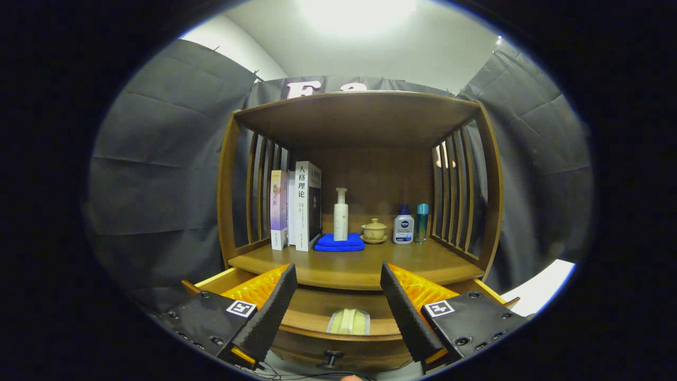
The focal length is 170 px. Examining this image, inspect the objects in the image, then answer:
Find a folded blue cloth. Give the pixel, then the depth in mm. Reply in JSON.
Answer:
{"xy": [339, 243], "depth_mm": 445}

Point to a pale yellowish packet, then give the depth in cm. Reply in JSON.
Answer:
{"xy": [349, 321], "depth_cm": 21.2}

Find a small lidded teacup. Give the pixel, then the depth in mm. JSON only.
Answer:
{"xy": [373, 230], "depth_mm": 496}

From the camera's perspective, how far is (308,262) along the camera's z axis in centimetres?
35.6

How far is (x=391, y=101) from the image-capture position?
280mm

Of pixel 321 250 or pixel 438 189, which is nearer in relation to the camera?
pixel 321 250

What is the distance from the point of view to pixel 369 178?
606mm

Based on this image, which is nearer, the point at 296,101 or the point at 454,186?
the point at 296,101

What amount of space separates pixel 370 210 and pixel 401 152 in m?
0.271

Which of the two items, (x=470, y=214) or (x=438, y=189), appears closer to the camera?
(x=470, y=214)

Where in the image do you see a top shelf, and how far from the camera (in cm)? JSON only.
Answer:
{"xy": [359, 106], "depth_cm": 31.0}

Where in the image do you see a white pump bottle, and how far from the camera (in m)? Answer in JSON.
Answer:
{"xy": [341, 214], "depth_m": 0.502}

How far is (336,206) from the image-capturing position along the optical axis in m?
0.511

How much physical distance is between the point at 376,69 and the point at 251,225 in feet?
9.077

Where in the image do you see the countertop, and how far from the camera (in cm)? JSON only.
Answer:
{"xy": [359, 265], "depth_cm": 34.5}

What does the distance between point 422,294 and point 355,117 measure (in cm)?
40.2

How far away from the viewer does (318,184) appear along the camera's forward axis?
548mm

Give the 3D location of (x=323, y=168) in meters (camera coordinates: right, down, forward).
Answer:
(-0.070, -0.122, 0.624)

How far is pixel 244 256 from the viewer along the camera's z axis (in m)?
0.335

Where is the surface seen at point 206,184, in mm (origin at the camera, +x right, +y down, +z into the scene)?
(-727, -81, 715)

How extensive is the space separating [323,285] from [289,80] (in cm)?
175.6

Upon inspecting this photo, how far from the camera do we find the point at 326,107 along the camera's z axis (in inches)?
12.37

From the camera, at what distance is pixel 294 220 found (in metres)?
0.458
